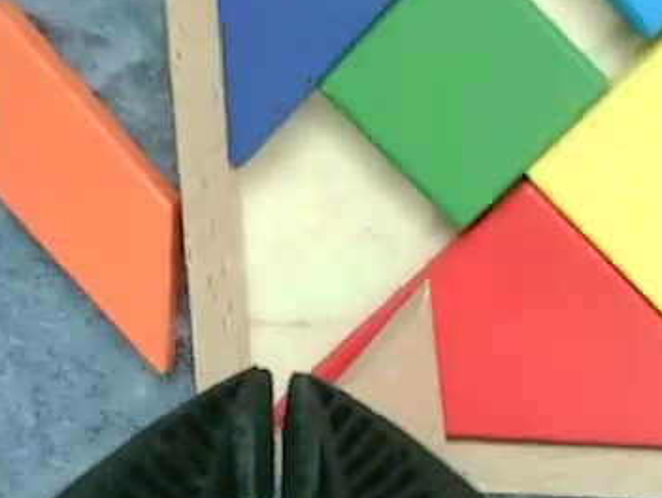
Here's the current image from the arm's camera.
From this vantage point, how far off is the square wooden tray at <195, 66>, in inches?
5.9
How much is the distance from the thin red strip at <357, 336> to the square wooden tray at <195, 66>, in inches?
2.3
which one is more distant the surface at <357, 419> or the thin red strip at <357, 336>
thin red strip at <357, 336>
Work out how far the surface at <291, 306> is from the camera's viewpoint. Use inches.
6.4
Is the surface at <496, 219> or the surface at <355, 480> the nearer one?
surface at <355, 480>
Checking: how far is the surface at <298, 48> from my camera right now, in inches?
5.7
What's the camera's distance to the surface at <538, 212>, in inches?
5.8
